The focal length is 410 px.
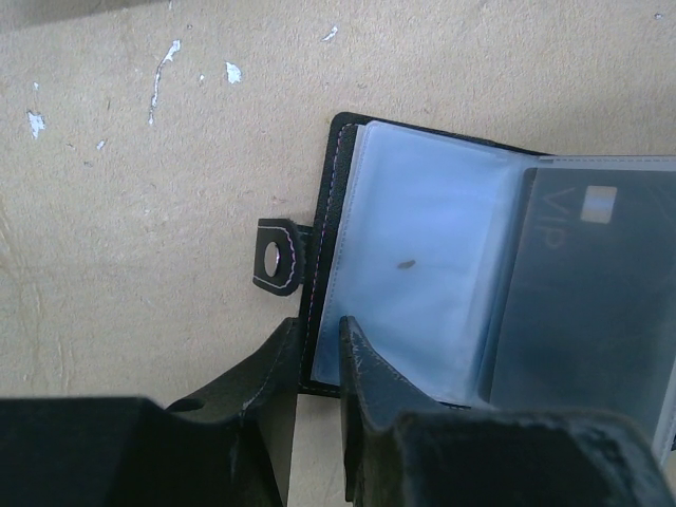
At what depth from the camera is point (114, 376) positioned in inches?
6.12

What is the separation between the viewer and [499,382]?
14.1cm

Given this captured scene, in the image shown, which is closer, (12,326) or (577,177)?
(577,177)

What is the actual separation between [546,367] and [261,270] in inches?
3.81

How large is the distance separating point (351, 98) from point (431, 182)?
0.041 meters

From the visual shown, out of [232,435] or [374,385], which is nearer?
[232,435]

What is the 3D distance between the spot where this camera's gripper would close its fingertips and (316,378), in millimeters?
21

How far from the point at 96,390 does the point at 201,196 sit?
0.085 m

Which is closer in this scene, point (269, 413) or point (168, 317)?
point (269, 413)

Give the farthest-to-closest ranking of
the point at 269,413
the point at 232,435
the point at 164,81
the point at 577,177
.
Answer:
1. the point at 164,81
2. the point at 577,177
3. the point at 269,413
4. the point at 232,435

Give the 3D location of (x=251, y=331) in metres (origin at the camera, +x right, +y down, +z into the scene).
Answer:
(-0.034, 0.028, 0.155)

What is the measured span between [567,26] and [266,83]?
0.109 meters

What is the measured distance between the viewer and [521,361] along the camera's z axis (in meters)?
0.134

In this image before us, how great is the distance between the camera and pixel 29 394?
6.10 inches

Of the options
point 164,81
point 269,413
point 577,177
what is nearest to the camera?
point 269,413

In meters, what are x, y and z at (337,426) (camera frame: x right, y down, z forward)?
(-0.002, 0.067, 0.162)

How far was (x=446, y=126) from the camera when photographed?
14.8 cm

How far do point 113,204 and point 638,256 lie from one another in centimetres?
16.3

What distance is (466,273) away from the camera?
146 mm

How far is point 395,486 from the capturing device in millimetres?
38

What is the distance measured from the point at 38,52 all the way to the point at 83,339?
0.335 ft

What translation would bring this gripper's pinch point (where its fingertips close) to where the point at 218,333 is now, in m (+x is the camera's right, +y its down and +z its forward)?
(-0.039, 0.004, 0.007)

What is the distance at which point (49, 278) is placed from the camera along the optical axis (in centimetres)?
14.9

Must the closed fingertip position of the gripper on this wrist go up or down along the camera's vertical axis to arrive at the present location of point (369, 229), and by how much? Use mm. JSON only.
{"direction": "up", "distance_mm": 34}

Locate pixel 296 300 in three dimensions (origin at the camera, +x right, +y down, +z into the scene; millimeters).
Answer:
(-18, 16, 154)

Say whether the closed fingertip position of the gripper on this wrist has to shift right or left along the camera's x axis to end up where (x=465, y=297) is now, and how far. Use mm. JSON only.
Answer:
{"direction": "right", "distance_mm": 52}

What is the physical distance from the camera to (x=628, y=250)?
0.101 metres
